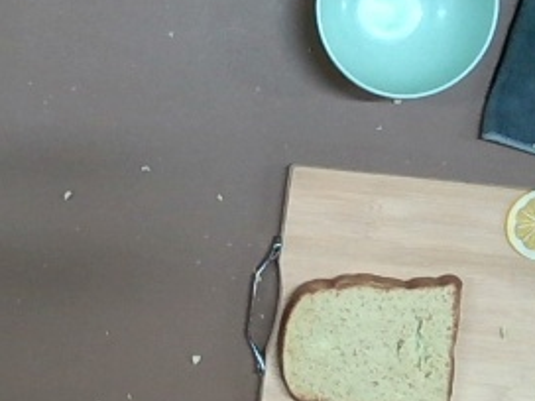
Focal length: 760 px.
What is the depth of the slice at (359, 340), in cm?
60.9
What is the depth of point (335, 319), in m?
0.593
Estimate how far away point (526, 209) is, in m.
0.603
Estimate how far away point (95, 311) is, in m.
0.621
